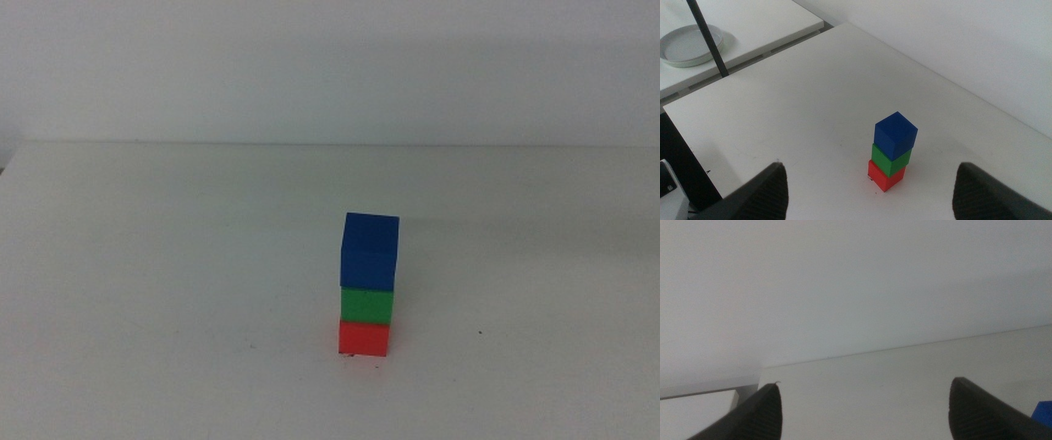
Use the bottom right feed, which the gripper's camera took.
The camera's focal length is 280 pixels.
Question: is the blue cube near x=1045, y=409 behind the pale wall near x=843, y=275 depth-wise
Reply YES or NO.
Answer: NO.

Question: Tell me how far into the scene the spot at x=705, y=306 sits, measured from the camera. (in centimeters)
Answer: Roughly 59 centimeters.

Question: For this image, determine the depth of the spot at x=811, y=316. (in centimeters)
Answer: That's 64 centimeters.

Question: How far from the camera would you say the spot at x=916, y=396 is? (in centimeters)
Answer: Its depth is about 60 centimeters.

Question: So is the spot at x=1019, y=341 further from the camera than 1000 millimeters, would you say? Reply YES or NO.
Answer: NO.

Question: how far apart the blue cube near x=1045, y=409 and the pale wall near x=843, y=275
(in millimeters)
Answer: Around 418 millimeters, point to point.

